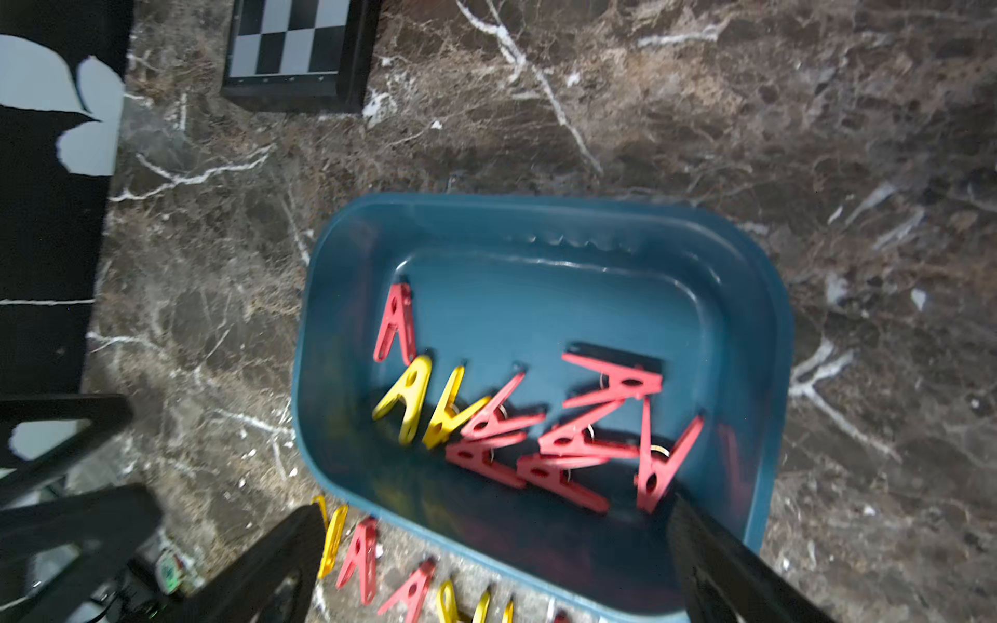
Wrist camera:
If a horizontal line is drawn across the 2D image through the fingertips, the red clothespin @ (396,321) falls above it.
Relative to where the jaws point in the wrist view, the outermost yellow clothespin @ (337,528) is 18 centimeters down.
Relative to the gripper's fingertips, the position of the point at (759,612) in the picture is lower.
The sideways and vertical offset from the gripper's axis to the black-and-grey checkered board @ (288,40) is 17 centimeters to the left and 15 centimeters up.
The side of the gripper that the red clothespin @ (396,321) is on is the left.
